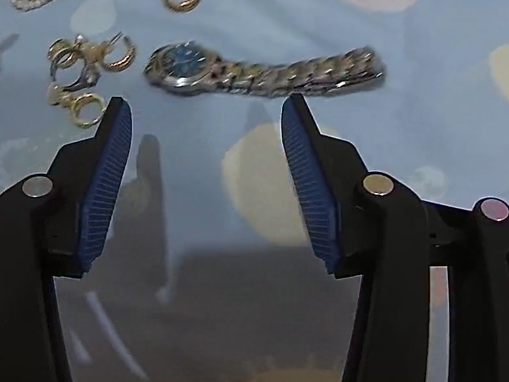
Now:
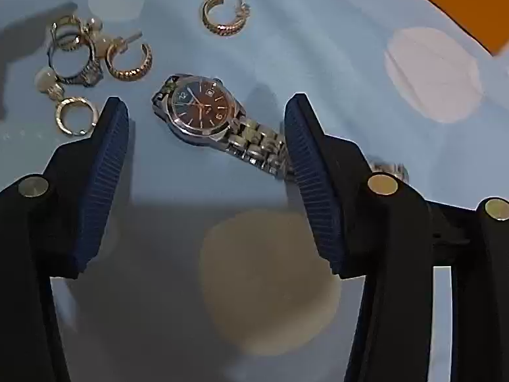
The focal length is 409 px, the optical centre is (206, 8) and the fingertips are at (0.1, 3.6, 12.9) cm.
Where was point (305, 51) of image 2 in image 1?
out of view
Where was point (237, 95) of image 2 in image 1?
[211, 46]
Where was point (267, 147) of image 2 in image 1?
[250, 76]
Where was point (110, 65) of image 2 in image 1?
[103, 63]
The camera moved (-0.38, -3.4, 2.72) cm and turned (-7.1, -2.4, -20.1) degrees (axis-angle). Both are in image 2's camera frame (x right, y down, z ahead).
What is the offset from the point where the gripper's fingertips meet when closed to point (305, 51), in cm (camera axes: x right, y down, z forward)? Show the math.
Same point in image 1: out of view, so can't triangulate
Depth ≈ 15.5 cm
Right of the camera = (x − centre x) × depth ÷ focal length = (305 − 206) × 15.5 ÷ 409 = 3.8 cm
Down from the camera = (y − centre y) × depth ÷ focal length = (51 − 8) × 15.5 ÷ 409 = 1.6 cm
From the fingertips = (right, down, depth) − fingertips = (3.8, 1.6, 15.5) − (0.1, 3.6, 12.9) = (3.7, -2.0, 2.6) cm
Between the fingers? no
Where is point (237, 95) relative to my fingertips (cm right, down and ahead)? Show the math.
Same point in image 1: (211, 46)
Lens distortion: small
Corrected for the turn = (211, 46) rotated by (7.1, 2.4, 20.1) degrees = (223, -1)
Shift in y = -1 − 95 = -96 px
Pixels from centre = -1 − 8 = -9 px
Depth = (focal length × move down − pixels from centre × move ahead) ÷ shift = (409 × (-3.4) − (-9) × 2.72) ÷ (-96) = (-1390.6 − (-24.48)) ÷ (-96) = -1366.12 ÷ (-96) = 14.2 cm
Right of the camera = (x − centre x) × depth ÷ focal length = (237 − 206) × 14.2 ÷ 409 = 1.1 cm
Down from the camera = (y − centre y) × depth ÷ focal length = (95 − 8) × 14.2 ÷ 409 = 3.0 cm
From the fingertips = (right, down, depth) − fingertips = (1.1, 3.0, 14.2) − (0.1, 3.6, 12.9) = (1.0, -0.6, 1.3) cm
Between the fingers? maybe
